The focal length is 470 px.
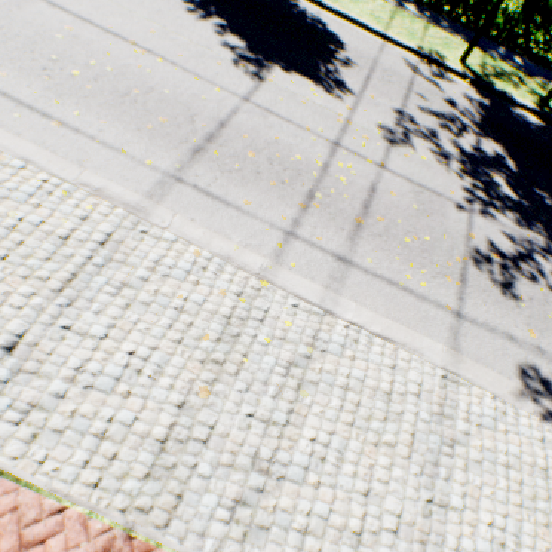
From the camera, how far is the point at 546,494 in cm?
538

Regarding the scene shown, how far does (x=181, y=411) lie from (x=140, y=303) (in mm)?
1375

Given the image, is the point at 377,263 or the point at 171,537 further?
the point at 377,263

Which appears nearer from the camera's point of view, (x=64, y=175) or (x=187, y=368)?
(x=187, y=368)

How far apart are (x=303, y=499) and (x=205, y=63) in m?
7.77

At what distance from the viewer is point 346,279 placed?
666 cm

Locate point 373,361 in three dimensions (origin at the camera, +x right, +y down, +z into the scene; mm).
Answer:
(1206, 1078, 5851)

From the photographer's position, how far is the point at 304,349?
5640 millimetres

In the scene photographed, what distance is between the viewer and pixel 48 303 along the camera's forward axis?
4.98 metres

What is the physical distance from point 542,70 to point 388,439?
13.6 metres

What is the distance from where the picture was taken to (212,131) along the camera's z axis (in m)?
7.86

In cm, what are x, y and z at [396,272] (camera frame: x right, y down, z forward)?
(179, -3, 710)

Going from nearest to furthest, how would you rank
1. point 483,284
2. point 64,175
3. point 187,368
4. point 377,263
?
point 187,368 < point 64,175 < point 377,263 < point 483,284

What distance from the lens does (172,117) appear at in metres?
7.75

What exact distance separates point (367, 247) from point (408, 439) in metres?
3.02

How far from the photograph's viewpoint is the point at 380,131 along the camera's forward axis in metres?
9.55

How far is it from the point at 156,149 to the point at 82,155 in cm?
106

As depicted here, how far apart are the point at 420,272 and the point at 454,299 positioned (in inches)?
25.0

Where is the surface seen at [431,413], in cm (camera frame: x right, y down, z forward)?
(186, 166, 561)

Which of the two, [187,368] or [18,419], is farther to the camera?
[187,368]

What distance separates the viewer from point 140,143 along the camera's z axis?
712 centimetres

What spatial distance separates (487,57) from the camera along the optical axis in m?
13.7

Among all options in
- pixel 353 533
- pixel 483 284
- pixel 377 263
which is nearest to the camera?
pixel 353 533
